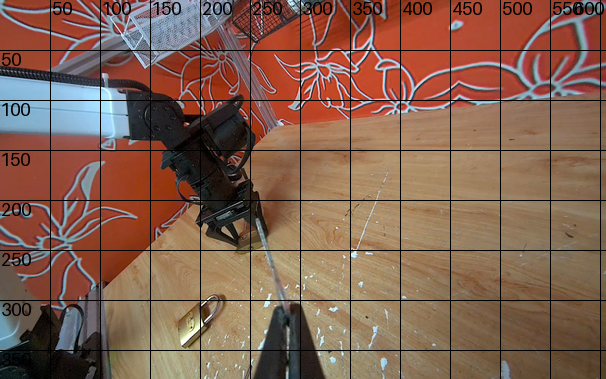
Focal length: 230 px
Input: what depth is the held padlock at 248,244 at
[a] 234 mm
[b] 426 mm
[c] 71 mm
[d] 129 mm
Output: b
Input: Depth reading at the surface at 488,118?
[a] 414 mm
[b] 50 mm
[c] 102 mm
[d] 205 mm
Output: a
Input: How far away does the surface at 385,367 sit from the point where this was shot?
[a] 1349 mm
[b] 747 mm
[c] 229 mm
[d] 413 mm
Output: c
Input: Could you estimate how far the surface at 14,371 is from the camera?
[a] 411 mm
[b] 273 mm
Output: b
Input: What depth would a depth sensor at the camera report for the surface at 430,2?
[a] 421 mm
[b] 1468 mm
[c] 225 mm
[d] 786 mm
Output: a
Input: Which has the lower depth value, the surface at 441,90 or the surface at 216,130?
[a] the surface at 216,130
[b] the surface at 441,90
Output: a
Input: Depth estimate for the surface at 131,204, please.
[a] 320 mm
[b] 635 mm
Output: b
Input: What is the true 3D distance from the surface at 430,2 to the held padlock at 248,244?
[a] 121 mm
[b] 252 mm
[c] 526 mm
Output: c
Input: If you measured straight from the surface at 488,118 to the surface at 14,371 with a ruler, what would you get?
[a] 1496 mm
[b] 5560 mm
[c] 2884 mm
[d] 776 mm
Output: d
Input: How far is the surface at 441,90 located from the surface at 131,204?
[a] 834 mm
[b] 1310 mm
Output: a
